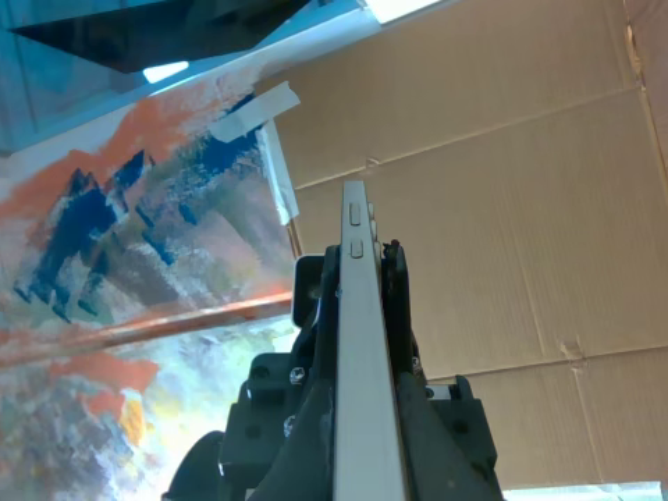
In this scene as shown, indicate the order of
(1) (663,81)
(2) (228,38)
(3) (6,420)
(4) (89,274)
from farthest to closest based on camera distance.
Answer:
(3) (6,420)
(4) (89,274)
(2) (228,38)
(1) (663,81)

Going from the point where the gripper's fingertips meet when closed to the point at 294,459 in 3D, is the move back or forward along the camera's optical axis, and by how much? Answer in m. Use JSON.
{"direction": "back", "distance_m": 0.030}

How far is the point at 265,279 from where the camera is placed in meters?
0.91

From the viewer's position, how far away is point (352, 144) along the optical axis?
2.594ft

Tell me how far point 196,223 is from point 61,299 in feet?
1.56

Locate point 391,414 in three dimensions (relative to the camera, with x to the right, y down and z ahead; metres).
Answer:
(0.009, 0.026, 0.073)

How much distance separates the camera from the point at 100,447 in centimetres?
117.9

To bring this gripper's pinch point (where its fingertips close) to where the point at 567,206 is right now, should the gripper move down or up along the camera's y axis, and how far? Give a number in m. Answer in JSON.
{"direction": "up", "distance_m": 0.101}

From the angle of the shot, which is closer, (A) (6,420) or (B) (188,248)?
(B) (188,248)

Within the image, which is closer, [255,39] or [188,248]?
[255,39]

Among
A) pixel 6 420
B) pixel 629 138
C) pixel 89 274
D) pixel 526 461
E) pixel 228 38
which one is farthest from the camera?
pixel 6 420

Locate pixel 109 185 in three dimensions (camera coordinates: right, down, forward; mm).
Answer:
(-511, -148, 1046)

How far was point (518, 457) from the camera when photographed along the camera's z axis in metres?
0.75

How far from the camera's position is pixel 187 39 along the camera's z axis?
33.32 inches

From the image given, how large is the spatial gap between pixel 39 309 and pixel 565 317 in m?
1.23

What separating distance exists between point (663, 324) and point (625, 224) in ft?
0.52

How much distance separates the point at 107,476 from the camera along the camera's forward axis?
1184 mm

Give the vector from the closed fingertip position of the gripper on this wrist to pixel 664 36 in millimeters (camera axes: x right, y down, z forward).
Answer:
(401, -296, 434)

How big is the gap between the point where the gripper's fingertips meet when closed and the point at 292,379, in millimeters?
67

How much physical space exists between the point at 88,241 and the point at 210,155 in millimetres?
414

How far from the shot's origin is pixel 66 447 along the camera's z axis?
1.23 m

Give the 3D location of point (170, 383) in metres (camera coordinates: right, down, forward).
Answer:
(-0.376, 0.306, 1.056)

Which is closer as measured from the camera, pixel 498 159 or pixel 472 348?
pixel 498 159

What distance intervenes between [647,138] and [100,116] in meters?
1.06

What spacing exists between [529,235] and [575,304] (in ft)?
0.41

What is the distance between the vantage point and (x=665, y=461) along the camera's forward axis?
25.94 inches

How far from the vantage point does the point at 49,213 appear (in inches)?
44.42
